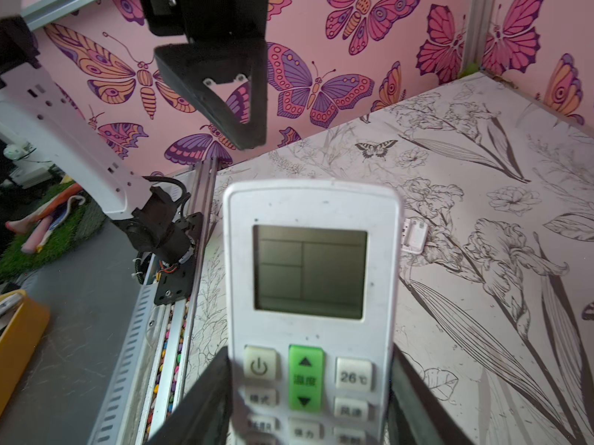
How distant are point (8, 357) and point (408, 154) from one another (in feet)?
2.63

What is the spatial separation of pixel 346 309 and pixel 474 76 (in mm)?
734

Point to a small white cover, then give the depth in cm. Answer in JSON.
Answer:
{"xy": [414, 234], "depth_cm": 38.1}

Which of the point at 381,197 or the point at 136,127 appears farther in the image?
the point at 136,127

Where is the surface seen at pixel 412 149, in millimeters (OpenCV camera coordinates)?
(235, -140, 500)

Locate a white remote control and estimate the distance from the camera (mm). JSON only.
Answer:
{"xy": [310, 270], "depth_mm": 78}

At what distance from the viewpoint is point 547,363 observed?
254 mm

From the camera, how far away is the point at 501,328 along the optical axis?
0.28m

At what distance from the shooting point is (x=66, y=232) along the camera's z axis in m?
0.67

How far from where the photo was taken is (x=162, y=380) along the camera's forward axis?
384 millimetres

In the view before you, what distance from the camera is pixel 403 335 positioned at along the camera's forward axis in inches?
12.35

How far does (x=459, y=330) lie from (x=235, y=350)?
31.2 centimetres

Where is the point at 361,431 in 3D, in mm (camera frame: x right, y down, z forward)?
(21, 64, 83)

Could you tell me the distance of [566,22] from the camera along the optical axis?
406 millimetres

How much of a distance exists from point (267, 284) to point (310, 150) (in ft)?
1.84

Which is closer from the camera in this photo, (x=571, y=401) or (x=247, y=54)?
(x=247, y=54)

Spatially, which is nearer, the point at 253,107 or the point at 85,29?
the point at 253,107

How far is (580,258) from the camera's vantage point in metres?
0.30

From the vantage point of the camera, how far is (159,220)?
42.9cm
